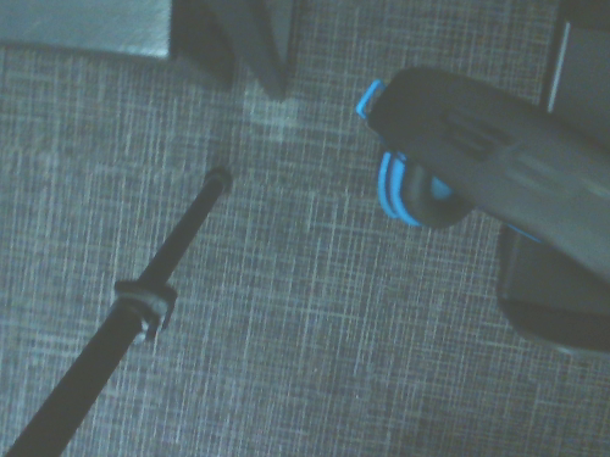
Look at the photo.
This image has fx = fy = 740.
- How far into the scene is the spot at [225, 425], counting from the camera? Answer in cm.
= 94.0
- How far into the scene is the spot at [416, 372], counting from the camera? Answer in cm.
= 92.6
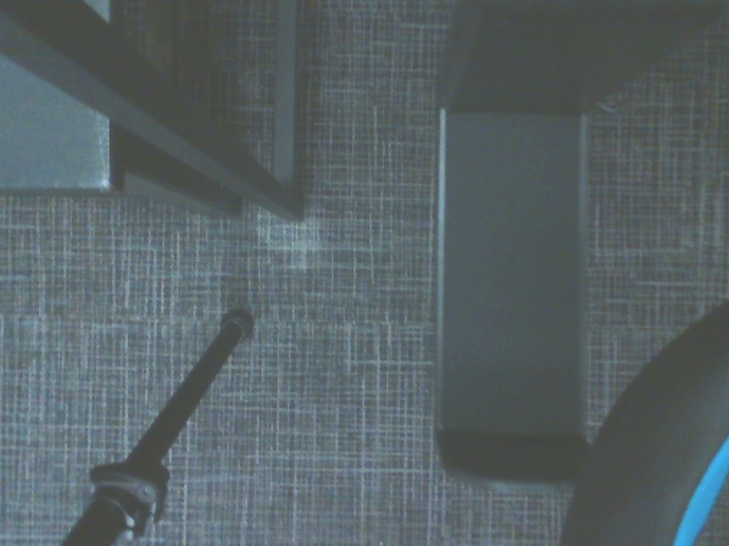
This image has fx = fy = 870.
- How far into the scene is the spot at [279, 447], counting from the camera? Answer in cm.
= 90.2
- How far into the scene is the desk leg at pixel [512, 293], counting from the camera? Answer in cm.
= 22.9
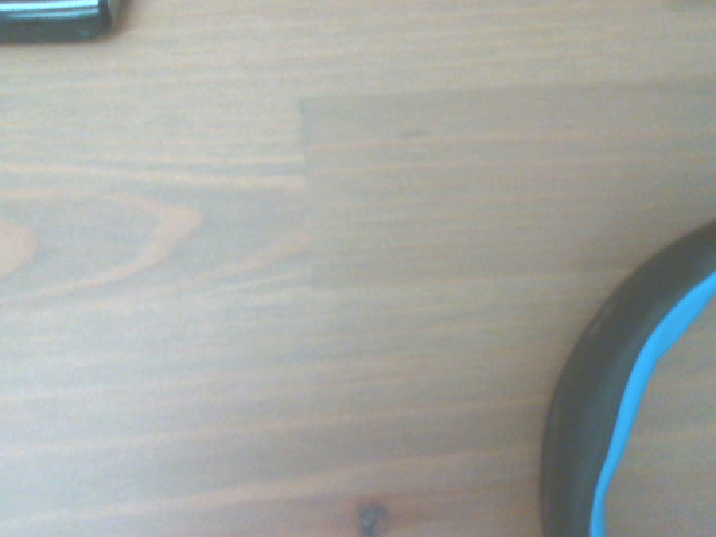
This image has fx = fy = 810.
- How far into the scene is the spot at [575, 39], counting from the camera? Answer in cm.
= 22.0
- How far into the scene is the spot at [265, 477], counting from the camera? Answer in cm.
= 20.3
